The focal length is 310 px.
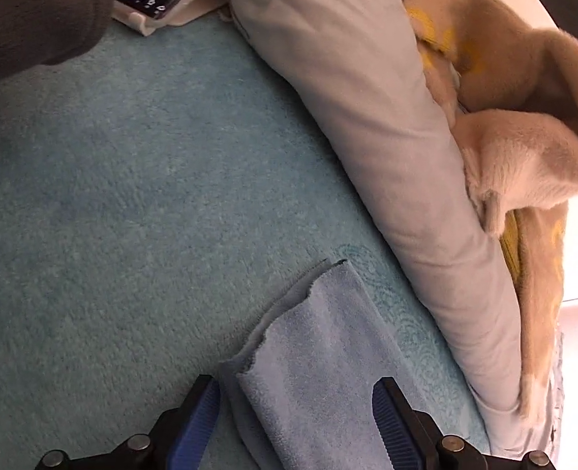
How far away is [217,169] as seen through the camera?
5.49 inches

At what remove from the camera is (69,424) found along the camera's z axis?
2.70 inches

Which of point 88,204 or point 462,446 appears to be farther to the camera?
point 88,204

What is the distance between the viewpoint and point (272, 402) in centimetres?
11.4

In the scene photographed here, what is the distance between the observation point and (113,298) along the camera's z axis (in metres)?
0.10

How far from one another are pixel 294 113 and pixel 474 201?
0.431 ft

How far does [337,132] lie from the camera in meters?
0.15

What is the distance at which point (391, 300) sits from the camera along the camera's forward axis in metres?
0.18

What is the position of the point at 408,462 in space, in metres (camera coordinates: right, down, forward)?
(0.034, 0.062, 0.066)

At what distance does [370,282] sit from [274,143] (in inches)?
3.70

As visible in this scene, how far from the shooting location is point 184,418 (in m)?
0.08

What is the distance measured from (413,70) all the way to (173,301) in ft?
0.60

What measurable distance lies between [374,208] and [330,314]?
0.06 m

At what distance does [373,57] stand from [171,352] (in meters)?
0.17

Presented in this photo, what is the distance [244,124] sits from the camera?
0.516 feet

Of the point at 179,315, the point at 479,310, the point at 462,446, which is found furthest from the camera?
the point at 479,310

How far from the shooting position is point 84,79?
0.11 m

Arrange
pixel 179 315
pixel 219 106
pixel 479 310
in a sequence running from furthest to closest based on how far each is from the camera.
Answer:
pixel 479 310
pixel 219 106
pixel 179 315

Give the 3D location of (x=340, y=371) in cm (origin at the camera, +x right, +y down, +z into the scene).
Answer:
(2.6, 6.6, 14.1)

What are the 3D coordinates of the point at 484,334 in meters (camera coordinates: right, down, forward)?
(0.141, 0.065, 0.185)

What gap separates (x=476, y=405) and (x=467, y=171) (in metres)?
0.19

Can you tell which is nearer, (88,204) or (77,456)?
(77,456)

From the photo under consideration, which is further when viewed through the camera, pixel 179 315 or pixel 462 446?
pixel 179 315
